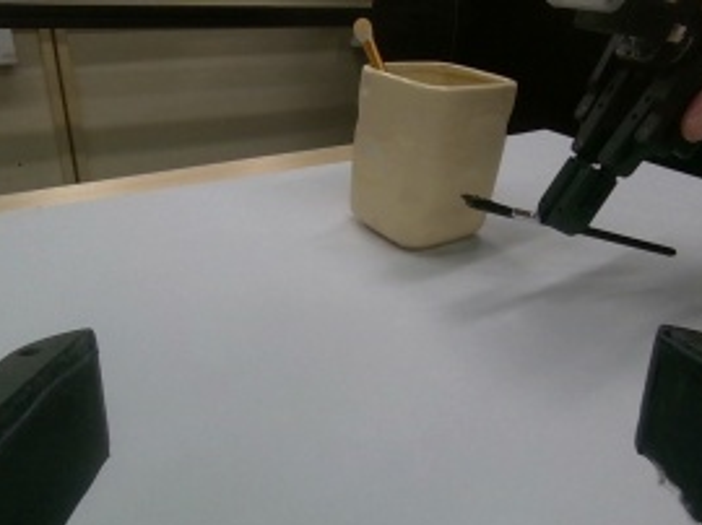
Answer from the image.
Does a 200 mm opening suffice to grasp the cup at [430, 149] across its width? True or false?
True
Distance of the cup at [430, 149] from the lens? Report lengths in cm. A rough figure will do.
35 cm
